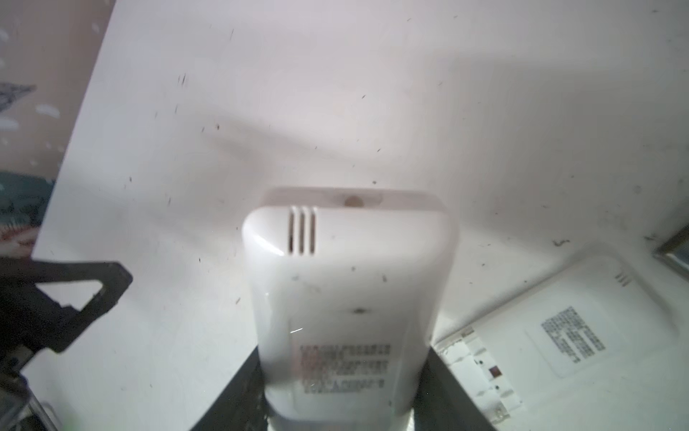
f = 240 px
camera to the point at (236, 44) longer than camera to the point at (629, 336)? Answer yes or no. yes
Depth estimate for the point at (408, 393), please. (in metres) 0.076
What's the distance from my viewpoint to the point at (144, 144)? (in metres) 0.340
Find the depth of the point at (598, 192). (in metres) 0.163
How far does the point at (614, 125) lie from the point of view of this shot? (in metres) 0.164
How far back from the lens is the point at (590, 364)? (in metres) 0.143
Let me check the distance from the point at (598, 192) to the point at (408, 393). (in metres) 0.187
